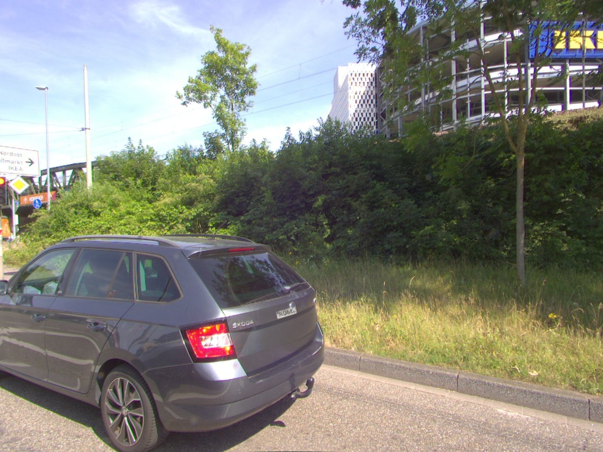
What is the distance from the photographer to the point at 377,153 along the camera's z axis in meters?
12.2

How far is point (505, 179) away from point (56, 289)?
43.3 feet

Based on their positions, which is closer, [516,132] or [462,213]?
[516,132]

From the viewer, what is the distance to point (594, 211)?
1044 centimetres

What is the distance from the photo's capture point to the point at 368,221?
10426 millimetres

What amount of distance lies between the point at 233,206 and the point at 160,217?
365 centimetres

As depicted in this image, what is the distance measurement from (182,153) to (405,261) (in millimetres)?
16368

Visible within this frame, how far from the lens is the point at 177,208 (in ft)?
48.1

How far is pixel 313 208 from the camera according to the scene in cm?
1131

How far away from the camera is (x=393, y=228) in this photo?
10386 mm

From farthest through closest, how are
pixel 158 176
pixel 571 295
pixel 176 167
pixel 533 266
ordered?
pixel 158 176 > pixel 176 167 > pixel 533 266 > pixel 571 295

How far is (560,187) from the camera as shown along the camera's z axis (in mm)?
10646

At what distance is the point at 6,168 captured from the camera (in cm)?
1115

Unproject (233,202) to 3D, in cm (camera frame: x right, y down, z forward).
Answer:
(-245, -82, 1320)

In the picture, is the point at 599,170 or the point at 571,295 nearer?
the point at 571,295

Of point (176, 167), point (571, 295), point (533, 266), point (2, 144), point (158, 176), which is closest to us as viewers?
point (571, 295)

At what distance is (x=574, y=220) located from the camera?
9.86 meters

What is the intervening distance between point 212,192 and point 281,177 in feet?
11.9

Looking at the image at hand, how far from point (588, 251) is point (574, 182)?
2177 mm

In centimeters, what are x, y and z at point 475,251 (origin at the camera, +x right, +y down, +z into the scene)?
(438, 61, 947)

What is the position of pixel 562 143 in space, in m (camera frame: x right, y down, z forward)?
(8.03, -2.44, 11.73)

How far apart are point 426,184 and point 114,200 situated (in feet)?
45.2

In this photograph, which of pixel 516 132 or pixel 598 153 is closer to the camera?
pixel 516 132
